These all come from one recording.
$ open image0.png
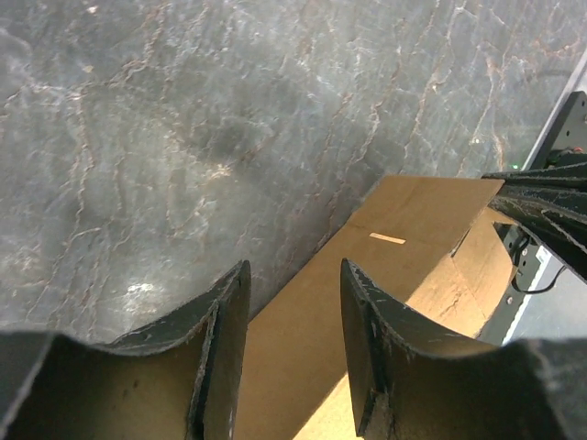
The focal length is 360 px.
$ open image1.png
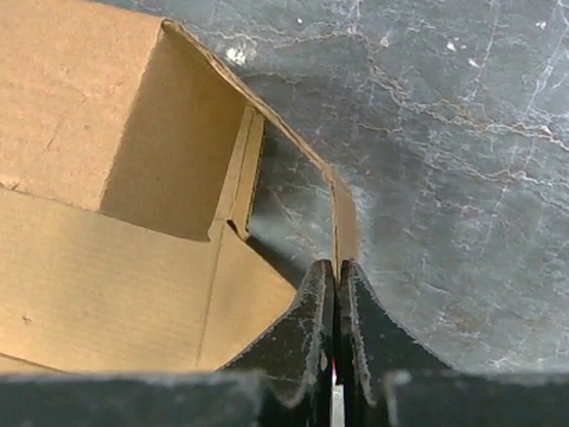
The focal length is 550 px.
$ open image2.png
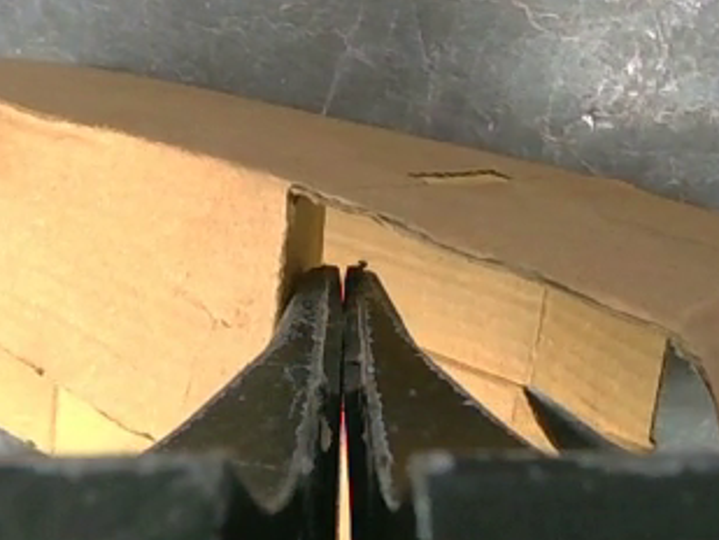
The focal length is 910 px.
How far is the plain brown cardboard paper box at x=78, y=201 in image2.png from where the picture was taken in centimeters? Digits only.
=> 15.6
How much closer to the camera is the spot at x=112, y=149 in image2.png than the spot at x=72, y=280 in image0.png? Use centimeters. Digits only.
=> 2.5
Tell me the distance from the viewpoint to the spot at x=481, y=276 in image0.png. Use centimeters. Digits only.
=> 18.8
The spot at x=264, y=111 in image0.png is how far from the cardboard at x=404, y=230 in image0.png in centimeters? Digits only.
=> 10.5
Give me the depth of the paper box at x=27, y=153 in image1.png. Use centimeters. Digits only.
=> 13.7
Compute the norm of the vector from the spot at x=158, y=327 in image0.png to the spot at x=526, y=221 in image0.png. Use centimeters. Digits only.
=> 19.2
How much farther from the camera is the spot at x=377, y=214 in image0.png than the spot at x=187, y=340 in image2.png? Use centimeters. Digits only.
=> 9.3
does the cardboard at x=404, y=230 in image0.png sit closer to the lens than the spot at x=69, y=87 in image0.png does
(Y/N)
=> N
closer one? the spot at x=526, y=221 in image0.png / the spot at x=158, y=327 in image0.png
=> spot at x=158, y=327 in image0.png
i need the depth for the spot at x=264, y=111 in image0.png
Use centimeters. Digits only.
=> 20.9
